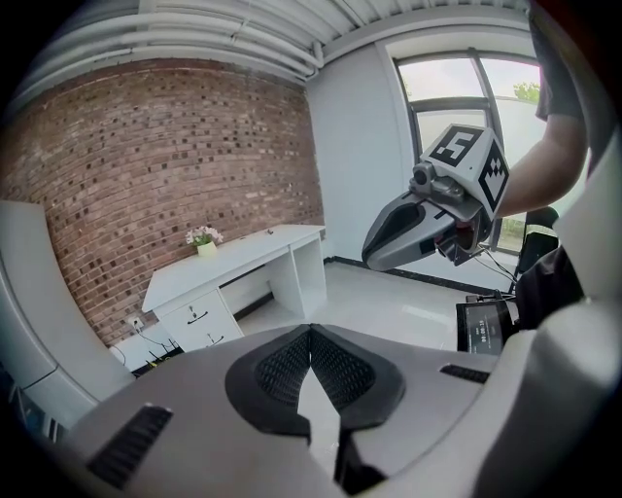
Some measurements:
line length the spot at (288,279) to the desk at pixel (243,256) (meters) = 0.5
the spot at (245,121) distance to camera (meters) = 1.1
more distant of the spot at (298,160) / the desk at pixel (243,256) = spot at (298,160)
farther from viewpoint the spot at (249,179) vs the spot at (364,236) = spot at (364,236)
